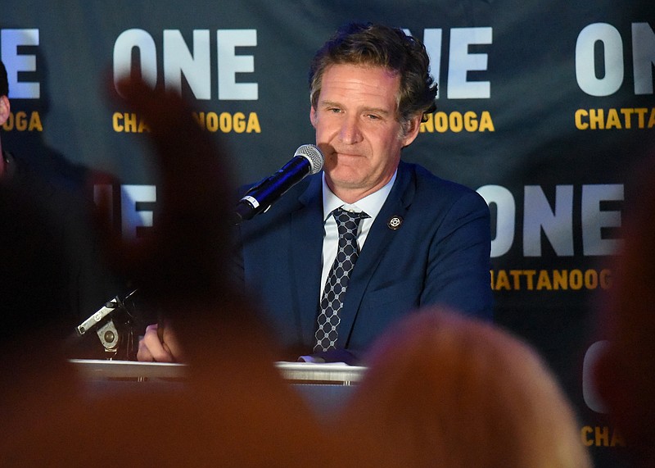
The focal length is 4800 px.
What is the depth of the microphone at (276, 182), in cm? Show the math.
Edge pixels: (236, 222), (319, 150)
Actual size across the view ≈ 15.8 cm
Apparent size = sqrt((319 - 236)^2 + (222 - 150)^2) = 110 px
Distance = focal length * actual size / apparent size = 4800 * 15.8 / 110 = 689.5 cm
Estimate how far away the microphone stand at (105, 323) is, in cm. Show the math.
Edge pixels: (128, 290), (128, 359)
Actual size across the view ≈ 9.7 cm
Apparent size = 359 - 290 = 69 px
Distance = focal length * actual size / apparent size = 4800 * 9.7 / 69 = 674.8 cm
